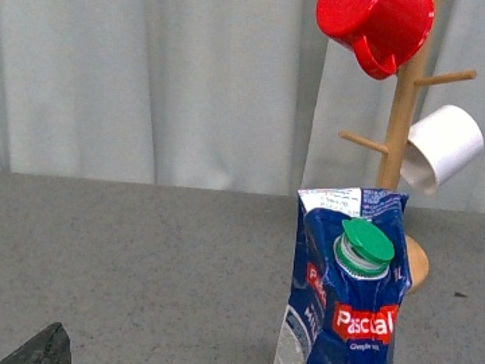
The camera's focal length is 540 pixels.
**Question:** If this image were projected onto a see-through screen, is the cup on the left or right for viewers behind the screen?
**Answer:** left

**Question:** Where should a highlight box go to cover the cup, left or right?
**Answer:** right

